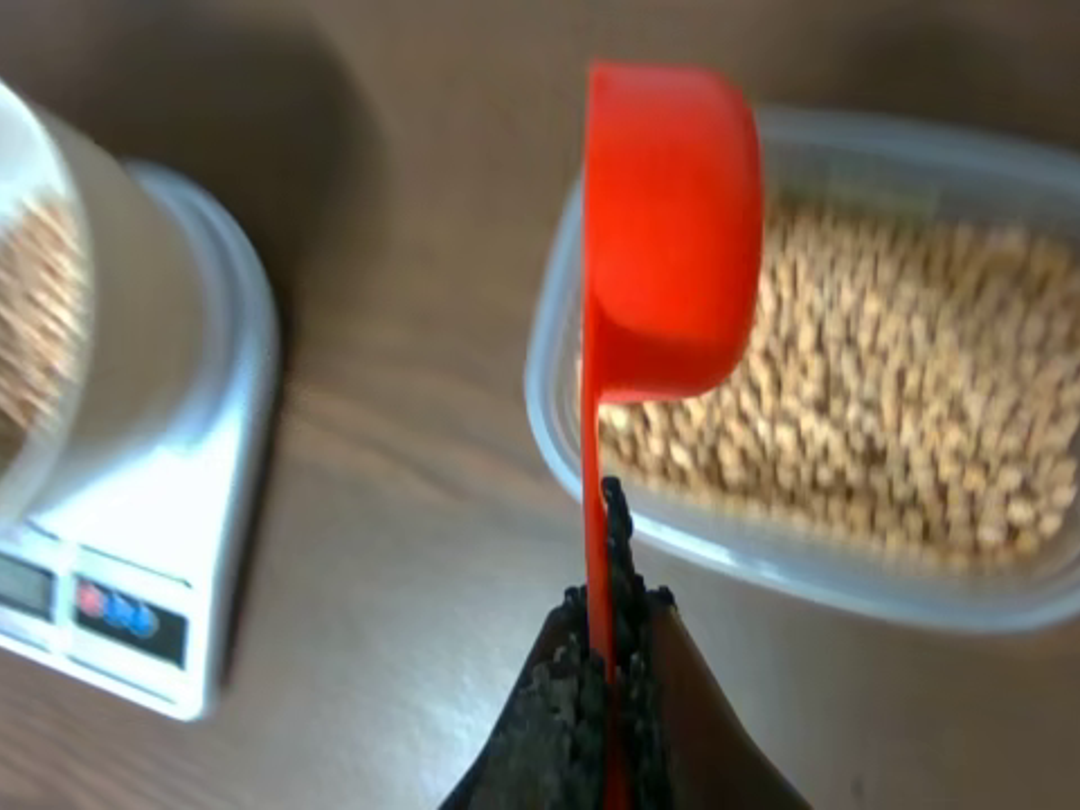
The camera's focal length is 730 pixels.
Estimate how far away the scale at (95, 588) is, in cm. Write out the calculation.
Physical size ≈ 20.5 cm
Edge pixels: (58, 668), (255, 256)
Apparent size = √((255 − 58)² + (668 − 256)²) = 457 px
Depth = focal length × physical size ÷ apparent size = 730 × 20.5 ÷ 457 = 32.7 cm
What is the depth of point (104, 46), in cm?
34.9
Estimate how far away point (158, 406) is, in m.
0.259
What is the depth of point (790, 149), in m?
0.196
